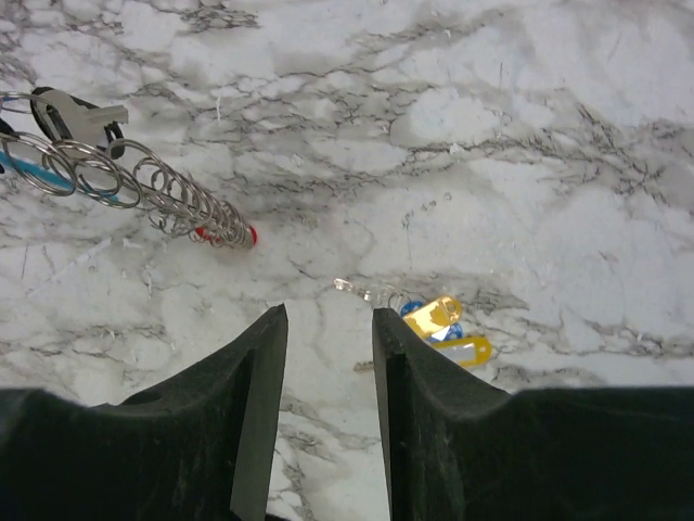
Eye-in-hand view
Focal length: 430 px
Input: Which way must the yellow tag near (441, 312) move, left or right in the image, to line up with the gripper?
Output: Left
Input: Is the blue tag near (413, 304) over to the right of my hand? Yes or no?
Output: Yes
